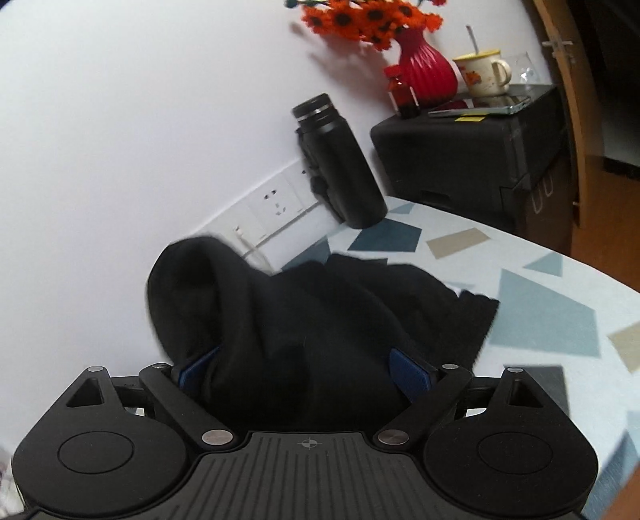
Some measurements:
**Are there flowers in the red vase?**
Yes, there are.

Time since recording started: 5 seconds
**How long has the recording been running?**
The recording has been running for 5 seconds.

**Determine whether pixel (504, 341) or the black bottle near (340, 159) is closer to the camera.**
Pixel (504, 341).

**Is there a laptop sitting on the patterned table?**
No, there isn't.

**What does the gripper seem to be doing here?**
It seems to be gripping or handling a piece of black cloth on a table.

